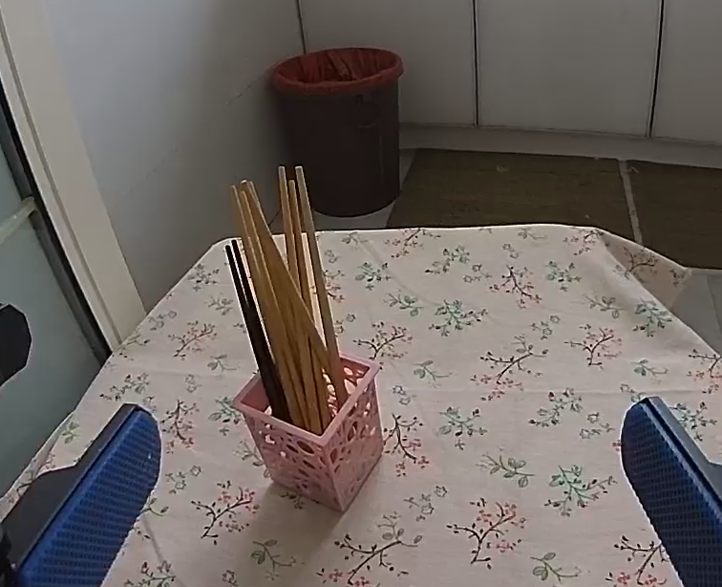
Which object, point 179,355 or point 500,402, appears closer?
point 500,402

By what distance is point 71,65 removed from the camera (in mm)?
634

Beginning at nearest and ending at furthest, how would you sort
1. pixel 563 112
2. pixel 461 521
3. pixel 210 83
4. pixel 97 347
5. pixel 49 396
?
pixel 461 521 < pixel 49 396 < pixel 97 347 < pixel 210 83 < pixel 563 112

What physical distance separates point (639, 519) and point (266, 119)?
1.029 metres

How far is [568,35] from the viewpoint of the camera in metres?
1.099

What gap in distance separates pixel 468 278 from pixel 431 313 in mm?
59

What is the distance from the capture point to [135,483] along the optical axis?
108 millimetres

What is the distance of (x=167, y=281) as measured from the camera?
35.70 inches

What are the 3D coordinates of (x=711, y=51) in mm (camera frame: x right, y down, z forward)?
(740, -503, 1010)

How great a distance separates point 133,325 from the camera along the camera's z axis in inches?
25.67

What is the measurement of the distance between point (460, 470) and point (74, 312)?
0.419 metres

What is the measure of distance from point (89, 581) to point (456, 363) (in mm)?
466

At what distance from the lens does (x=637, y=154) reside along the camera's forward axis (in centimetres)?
124.0

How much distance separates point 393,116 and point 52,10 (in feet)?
2.334

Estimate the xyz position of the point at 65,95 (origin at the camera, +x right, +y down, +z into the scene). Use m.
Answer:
(-0.290, -0.187, 0.498)

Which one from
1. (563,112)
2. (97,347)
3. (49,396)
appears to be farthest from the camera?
(563,112)

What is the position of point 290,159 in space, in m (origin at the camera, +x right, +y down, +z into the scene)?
(-0.158, -0.298, 1.289)

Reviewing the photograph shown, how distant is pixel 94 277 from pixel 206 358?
0.149 metres

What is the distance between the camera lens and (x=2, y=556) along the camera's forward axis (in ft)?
0.231

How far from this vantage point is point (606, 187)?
119.7 centimetres

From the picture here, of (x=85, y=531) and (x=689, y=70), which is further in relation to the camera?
(x=689, y=70)

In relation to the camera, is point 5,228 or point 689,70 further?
point 689,70

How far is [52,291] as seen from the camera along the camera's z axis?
540 mm
